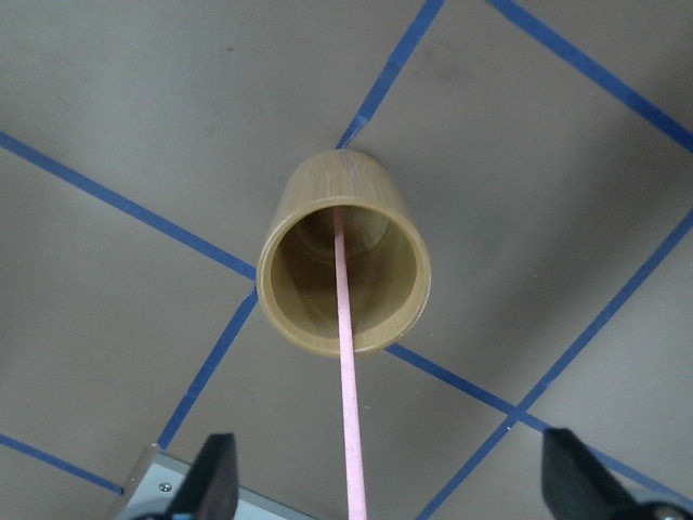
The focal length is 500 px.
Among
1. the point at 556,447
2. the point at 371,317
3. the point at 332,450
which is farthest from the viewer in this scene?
the point at 332,450

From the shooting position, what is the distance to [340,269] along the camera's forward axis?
27.0 centimetres

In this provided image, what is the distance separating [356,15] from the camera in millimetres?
307

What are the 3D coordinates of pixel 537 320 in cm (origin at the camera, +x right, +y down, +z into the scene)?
(14.2, 4.8, 38.4)

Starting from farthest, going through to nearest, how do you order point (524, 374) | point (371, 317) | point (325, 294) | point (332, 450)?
point (332, 450) > point (524, 374) > point (325, 294) > point (371, 317)

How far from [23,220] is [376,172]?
0.837ft

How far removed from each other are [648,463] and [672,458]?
0.022 metres

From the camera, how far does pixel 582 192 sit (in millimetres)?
348

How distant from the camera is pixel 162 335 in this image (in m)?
0.385

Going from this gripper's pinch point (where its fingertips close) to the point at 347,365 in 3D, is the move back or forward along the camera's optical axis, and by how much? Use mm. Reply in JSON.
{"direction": "forward", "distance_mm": 76}

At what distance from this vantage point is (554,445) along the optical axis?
0.137 meters

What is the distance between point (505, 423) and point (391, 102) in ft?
0.907

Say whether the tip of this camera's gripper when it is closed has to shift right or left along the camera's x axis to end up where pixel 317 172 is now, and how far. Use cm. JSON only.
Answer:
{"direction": "left", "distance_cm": 3.0}

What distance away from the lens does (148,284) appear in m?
0.370

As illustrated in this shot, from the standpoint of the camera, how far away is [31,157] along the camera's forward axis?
1.104 feet

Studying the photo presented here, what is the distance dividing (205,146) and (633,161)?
0.953 ft

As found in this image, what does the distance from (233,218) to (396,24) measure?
167mm

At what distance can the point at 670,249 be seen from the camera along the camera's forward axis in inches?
14.33

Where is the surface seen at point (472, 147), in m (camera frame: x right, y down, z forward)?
(0.080, -0.073, 0.336)

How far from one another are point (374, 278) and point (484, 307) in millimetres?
117

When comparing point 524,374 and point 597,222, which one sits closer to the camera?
point 597,222

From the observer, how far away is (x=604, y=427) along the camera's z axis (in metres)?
0.422

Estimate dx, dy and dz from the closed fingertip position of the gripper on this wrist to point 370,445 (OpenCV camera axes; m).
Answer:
(0.005, 0.100, 0.265)

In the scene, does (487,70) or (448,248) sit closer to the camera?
(487,70)

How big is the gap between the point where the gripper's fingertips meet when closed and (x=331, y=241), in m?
0.201

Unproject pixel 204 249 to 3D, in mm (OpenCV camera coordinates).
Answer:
(-107, -5, 361)

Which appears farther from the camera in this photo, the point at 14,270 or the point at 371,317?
the point at 14,270
